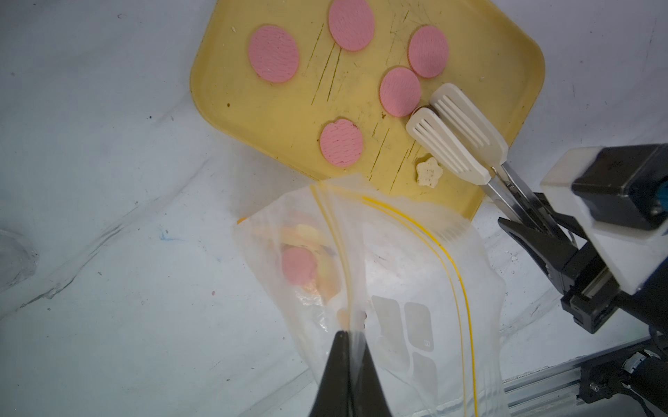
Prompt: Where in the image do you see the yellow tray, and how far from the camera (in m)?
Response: (231,90), 0.202 meters

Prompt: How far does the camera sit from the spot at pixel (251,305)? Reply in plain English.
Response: Maybe 0.249 meters.

